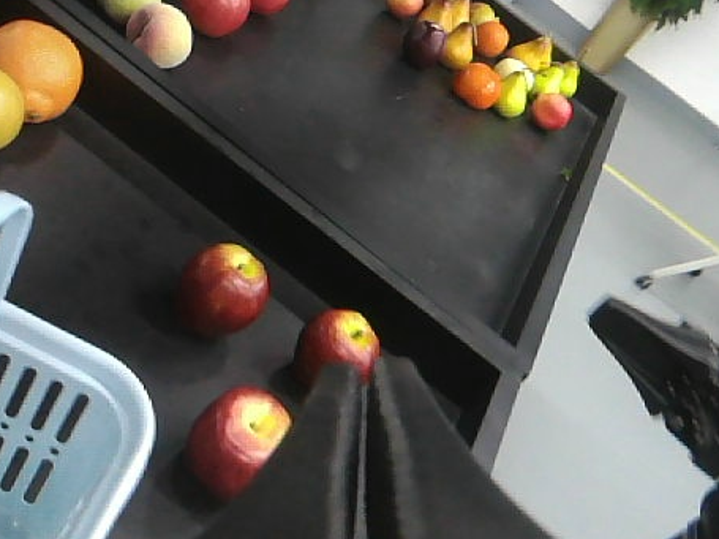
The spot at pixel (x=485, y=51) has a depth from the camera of 1654 mm.
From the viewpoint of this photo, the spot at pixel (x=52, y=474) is 458 mm away.
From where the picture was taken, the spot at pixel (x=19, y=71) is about 717 mm away.
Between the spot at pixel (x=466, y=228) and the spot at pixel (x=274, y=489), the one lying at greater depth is the spot at pixel (x=466, y=228).
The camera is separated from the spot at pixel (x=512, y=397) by 763 mm.
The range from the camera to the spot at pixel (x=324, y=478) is 84 mm.
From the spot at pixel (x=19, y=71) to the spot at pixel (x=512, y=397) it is 554 mm.
